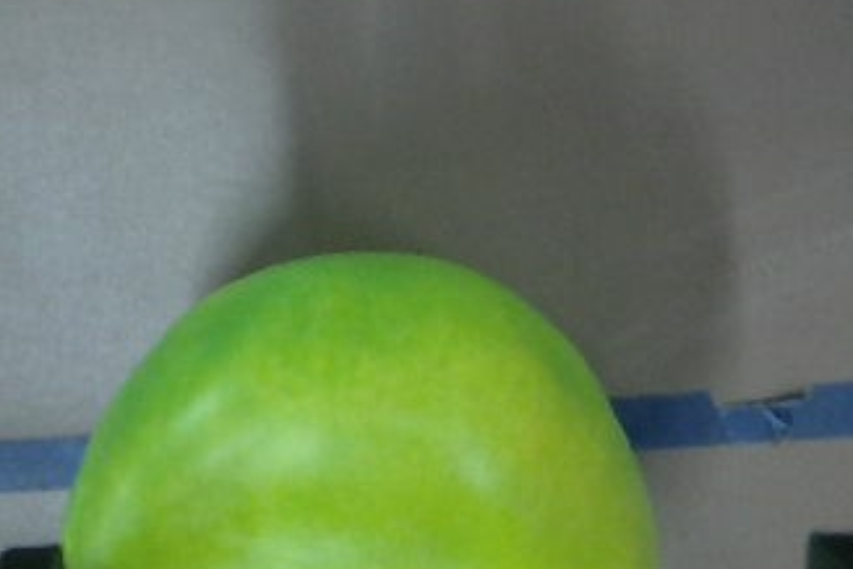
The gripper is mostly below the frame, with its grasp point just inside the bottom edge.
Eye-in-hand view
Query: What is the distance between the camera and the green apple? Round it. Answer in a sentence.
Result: The green apple has a depth from the camera of 6 in.
